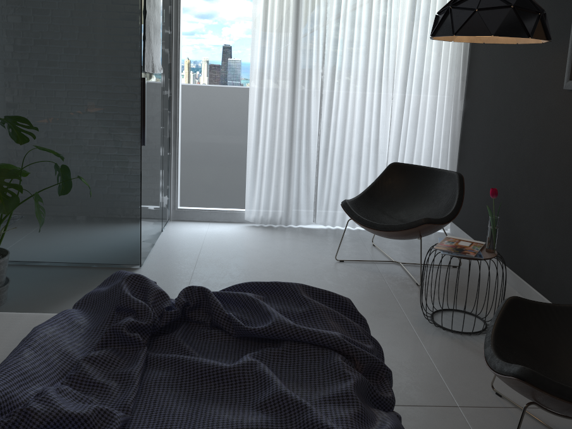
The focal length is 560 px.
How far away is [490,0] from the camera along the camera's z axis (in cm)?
260

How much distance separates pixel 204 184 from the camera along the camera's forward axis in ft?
16.3

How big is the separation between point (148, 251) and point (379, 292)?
65.4 inches

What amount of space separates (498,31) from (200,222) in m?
3.12

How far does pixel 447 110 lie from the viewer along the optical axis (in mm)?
4747

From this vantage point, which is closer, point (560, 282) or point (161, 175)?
point (560, 282)

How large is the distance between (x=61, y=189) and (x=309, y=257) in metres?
1.80

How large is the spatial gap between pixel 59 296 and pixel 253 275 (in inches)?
47.5

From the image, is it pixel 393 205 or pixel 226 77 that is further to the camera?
pixel 226 77

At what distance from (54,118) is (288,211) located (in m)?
2.11

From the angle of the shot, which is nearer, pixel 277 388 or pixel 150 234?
pixel 277 388

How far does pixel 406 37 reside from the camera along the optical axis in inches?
181

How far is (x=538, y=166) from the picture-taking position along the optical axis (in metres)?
3.47

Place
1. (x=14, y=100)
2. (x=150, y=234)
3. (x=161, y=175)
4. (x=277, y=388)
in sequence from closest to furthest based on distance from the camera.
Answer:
(x=277, y=388)
(x=14, y=100)
(x=150, y=234)
(x=161, y=175)

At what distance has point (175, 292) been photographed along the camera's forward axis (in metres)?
3.45

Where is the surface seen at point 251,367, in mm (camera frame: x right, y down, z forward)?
(-94, 410, 1539)

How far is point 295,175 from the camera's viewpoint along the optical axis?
486 cm

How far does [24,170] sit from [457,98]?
3.42 meters

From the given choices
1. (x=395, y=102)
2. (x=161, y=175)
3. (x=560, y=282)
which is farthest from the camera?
(x=395, y=102)

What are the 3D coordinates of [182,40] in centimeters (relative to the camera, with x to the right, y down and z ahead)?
(-87, -147, 463)

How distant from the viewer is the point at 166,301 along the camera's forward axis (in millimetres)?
1830

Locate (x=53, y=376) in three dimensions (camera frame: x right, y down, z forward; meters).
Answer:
(-0.61, 0.42, 1.49)

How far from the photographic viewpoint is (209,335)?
1773 millimetres
